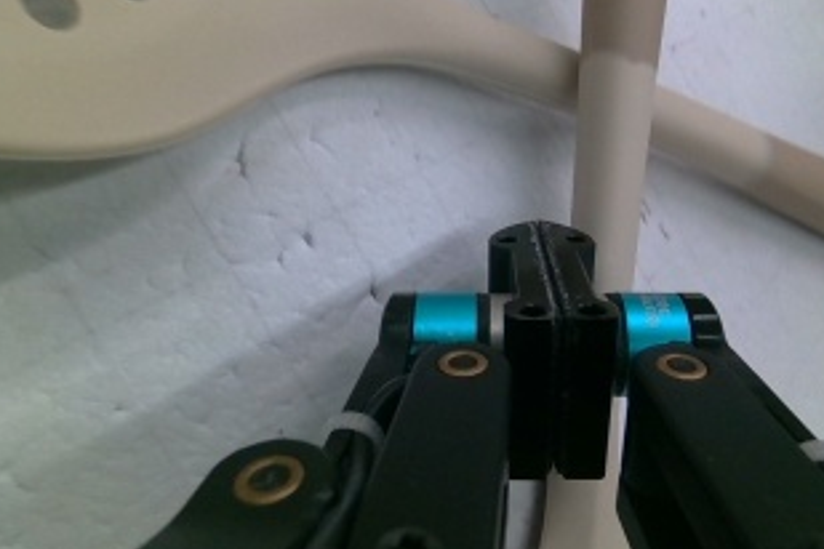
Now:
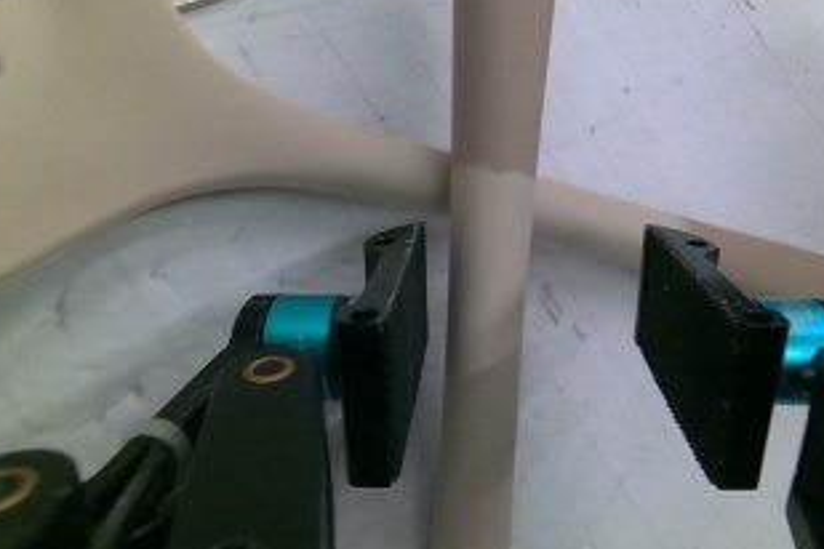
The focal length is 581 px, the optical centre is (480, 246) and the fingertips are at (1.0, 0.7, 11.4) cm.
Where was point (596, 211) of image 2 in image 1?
[698, 120]
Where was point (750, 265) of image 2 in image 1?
[818, 183]
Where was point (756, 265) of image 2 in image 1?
[823, 183]
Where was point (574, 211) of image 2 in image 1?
[681, 119]
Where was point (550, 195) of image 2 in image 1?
[662, 103]
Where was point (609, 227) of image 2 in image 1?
[706, 136]
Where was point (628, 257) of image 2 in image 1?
[716, 166]
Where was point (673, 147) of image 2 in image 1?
[743, 72]
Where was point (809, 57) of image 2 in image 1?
out of view
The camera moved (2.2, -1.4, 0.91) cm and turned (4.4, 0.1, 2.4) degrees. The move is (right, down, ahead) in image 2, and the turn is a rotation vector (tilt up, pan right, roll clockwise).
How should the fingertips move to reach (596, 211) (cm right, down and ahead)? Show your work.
In image 1: (698, 120)
Lens distortion: small
Without the rotation = (698, 120) rotated by (-4.4, -0.1, -2.4) degrees = (689, 157)
Shift in x = 689 - 596 = 93 px
Pixels from centre = 689 - 480 = 209 px
Depth = (focal length · move right - pixels from centre · move ahead) / shift = (581 · 2.2 - 209 · 0.91) / 93 = (1278.2 - 190.19) / 93 = 1088.01 / 93 = 11.7 cm
Right of the camera = (x - centre x) · depth / focal length = (596 - 480) · 11.7 / 581 = 2.3 cm
Down from the camera = (y - centre y) · depth / focal length = (211 - 246) · 11.7 / 581 = -0.7 cm
From the fingertips = (right, down, depth) - fingertips = (2.3, -0.7, 11.7) - (1.0, 0.7, 11.4) = (1.3, -1.4, 0.3) cm
Between the fingers? maybe
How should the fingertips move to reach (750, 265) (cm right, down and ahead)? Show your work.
In image 1: (818, 183)
Lens distortion: small
Without the rotation = (818, 183) rotated by (-4.4, -0.1, -2.4) degrees = (813, 214)
Shift in x = 813 - 750 = 63 px
Pixels from centre = 813 - 480 = 333 px
Depth = (focal length · move right - pixels from centre · move ahead) / shift = (581 · 2.2 - 333 · 0.91) / 63 = (1278.2 - 303.03) / 63 = 975.17 / 63 = 15.5 cm
Right of the camera = (x - centre x) · depth / focal length = (750 - 480) · 15.5 / 581 = 7.2 cm
Down from the camera = (y - centre y) · depth / focal length = (265 - 246) · 15.5 / 581 = 0.5 cm
From the fingertips = (right, down, depth) - fingertips = (7.2, 0.5, 15.5) - (1.0, 0.7, 11.4) = (6.2, -0.2, 4.1) cm
Between the fingers? no
